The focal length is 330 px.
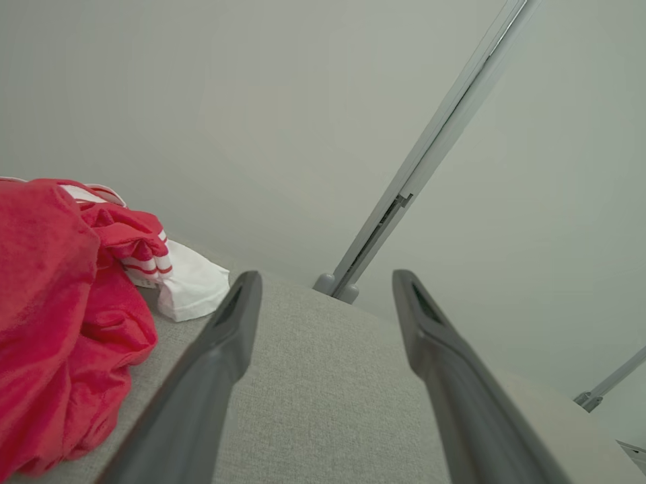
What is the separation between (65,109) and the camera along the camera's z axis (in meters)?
0.613

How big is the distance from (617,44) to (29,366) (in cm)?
94.5

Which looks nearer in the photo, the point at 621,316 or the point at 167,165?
the point at 167,165

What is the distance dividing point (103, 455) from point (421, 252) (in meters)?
0.708

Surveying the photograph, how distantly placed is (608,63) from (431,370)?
85.2cm

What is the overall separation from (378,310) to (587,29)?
719 millimetres

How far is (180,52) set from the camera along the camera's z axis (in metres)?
0.586

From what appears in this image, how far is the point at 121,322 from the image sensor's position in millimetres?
217

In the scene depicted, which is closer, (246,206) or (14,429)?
(14,429)

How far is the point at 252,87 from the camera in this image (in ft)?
2.018

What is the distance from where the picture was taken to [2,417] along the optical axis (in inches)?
5.25

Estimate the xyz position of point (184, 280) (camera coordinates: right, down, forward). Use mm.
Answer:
(-113, 32, 273)

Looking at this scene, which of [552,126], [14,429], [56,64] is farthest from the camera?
[552,126]

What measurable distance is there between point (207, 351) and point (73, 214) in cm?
14.5

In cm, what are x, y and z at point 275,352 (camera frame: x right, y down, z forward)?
(-4.4, 10.3, 30.2)

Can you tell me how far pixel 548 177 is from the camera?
712 mm

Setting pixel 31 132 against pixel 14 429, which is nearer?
pixel 14 429

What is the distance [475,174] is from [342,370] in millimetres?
561

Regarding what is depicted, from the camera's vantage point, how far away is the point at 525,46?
604 mm

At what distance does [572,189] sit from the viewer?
28.57 inches

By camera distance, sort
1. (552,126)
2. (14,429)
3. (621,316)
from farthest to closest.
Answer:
(621,316)
(552,126)
(14,429)

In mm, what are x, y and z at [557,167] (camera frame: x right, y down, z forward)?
(513, -165, 702)

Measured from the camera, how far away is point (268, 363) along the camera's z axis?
285 mm
